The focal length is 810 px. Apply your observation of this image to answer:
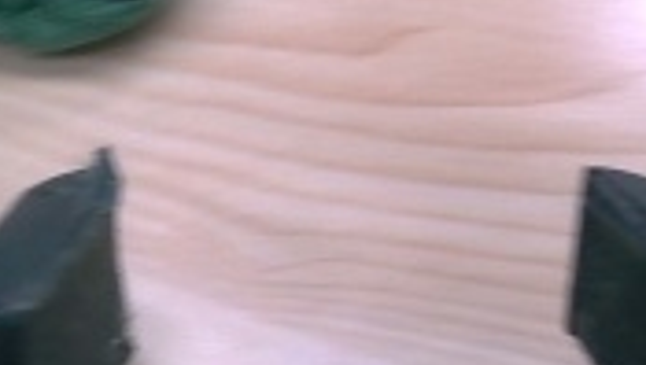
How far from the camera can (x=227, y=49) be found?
201mm

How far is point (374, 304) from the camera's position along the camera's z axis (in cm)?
15.2

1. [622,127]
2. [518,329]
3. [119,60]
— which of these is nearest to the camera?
[518,329]

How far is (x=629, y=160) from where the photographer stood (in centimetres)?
16.6

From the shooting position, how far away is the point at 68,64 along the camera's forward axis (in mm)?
204

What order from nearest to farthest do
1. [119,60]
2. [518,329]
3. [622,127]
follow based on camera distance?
[518,329]
[622,127]
[119,60]

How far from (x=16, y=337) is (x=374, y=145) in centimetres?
11.8

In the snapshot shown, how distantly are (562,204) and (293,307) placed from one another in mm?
57

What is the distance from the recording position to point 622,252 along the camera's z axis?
0.285 feet

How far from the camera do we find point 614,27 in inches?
7.48

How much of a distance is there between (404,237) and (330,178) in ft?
0.071

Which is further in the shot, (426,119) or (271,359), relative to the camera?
(426,119)

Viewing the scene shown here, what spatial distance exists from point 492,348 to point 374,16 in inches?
3.67

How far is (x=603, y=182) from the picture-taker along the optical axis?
95mm

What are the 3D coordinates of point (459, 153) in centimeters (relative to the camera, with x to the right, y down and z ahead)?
(2.9, -0.6, 17.2)

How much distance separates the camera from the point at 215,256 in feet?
0.533

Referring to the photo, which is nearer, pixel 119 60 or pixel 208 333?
pixel 208 333

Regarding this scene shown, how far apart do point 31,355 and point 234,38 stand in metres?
0.145

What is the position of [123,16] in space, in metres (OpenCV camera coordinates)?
(-0.049, -0.041, 0.194)

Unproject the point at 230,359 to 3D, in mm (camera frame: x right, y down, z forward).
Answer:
(-17, 33, 148)

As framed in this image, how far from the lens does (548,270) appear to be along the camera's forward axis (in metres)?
0.153

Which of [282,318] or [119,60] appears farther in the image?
[119,60]

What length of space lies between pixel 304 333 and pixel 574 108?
0.077 meters
